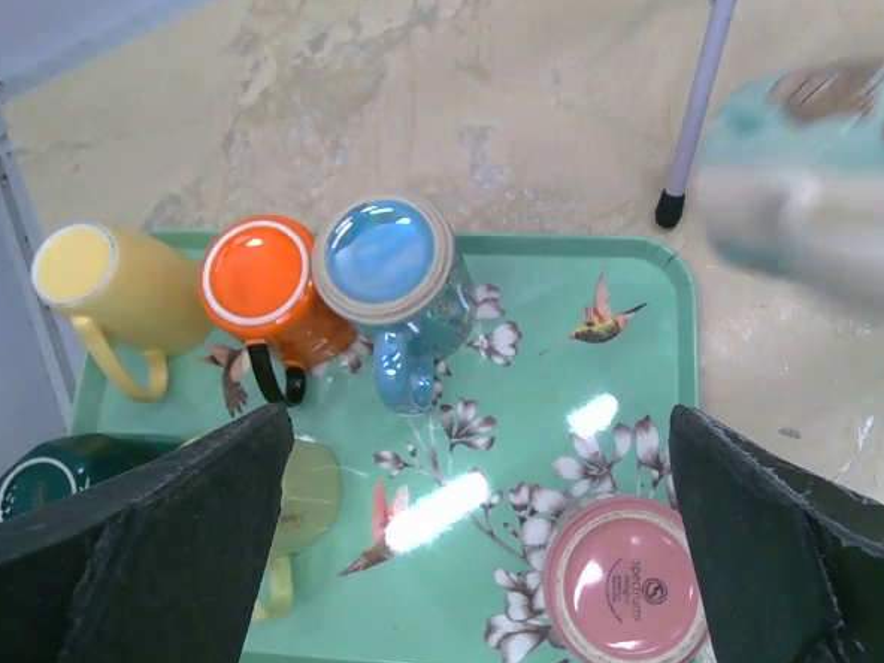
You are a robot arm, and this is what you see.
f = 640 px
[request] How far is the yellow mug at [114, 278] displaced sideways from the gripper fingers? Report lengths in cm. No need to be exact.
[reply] My estimate is 24 cm left.
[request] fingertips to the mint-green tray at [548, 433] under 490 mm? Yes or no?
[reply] Yes
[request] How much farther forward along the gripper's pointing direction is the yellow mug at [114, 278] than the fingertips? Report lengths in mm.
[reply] 195 mm ahead.
